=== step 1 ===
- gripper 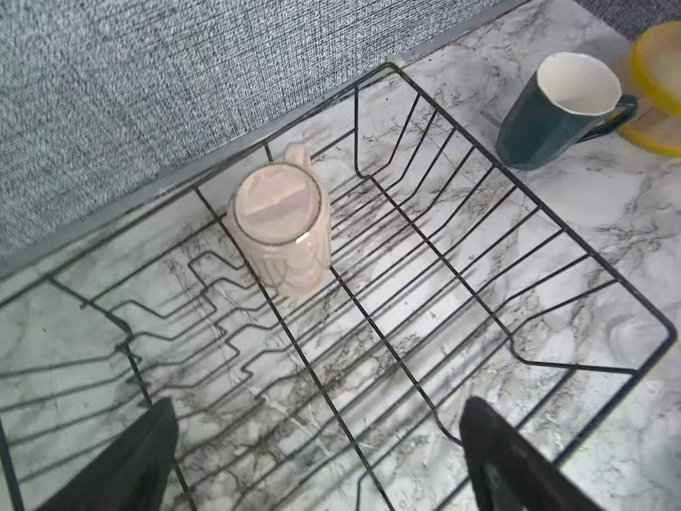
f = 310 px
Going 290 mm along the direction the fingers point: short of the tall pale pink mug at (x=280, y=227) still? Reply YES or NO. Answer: NO
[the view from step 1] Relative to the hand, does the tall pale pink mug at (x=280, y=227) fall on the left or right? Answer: left
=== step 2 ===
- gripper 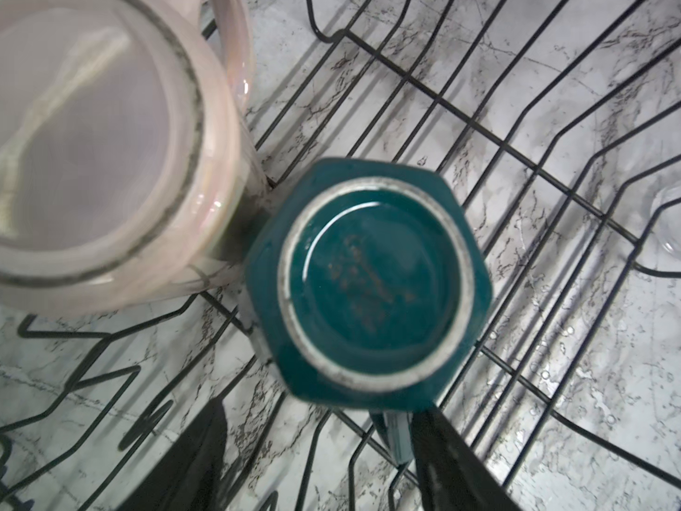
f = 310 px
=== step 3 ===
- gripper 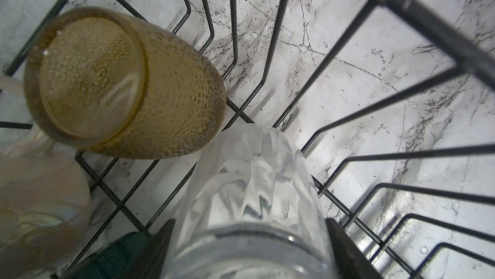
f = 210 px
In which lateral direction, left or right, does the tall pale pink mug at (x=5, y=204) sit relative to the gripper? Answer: left
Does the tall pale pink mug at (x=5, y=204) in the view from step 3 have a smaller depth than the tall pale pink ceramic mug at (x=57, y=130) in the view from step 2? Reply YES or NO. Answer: NO
